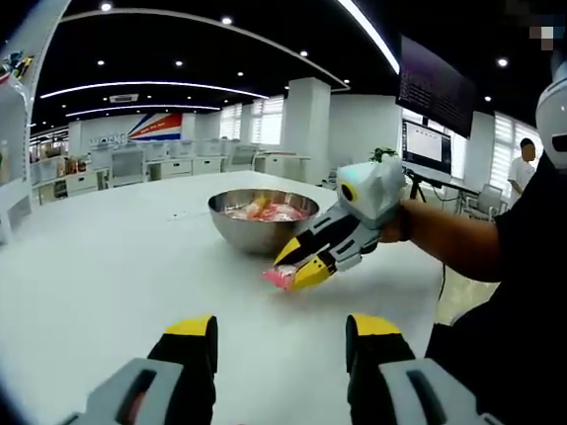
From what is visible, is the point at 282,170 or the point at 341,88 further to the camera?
the point at 341,88

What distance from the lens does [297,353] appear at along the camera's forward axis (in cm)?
18.0

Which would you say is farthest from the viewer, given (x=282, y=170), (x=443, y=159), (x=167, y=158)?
(x=282, y=170)

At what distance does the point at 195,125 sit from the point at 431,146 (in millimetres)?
7263

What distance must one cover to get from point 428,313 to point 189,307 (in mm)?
335

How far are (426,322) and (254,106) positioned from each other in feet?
21.79

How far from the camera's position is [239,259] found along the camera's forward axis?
0.35m

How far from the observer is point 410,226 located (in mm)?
261

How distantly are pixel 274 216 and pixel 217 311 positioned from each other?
179 mm

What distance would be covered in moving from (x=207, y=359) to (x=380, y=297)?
278 millimetres

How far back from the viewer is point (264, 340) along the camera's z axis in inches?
7.64

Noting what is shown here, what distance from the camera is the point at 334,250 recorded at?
0.812 feet

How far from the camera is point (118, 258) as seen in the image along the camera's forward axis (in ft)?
0.94

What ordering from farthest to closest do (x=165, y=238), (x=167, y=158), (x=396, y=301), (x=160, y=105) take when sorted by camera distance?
(x=160, y=105), (x=167, y=158), (x=165, y=238), (x=396, y=301)

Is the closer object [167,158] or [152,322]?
[152,322]

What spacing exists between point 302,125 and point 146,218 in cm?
425.2

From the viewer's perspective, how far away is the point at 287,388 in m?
0.14

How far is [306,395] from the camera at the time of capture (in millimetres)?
131

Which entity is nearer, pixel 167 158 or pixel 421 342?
pixel 421 342

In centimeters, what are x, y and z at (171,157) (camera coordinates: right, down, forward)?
(-131.0, -65.0, 213.4)

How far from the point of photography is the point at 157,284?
253mm

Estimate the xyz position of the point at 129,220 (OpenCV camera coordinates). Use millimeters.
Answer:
(-411, 19, 448)

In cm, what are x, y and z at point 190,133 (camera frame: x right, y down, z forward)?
(-324.0, -275.5, 639.0)
